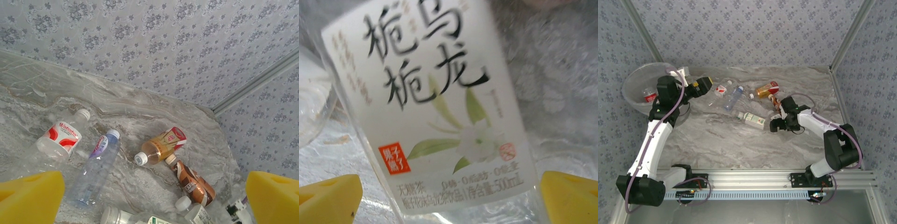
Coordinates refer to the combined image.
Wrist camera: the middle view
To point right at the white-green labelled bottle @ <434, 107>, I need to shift 1 cm left and 5 cm up.
